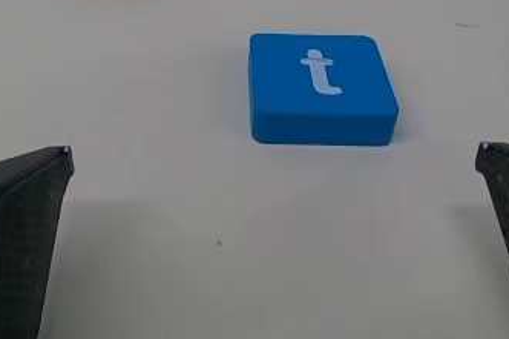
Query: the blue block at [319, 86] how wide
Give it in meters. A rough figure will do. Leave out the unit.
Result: 0.03
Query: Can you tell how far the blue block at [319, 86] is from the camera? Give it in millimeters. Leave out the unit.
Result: 130
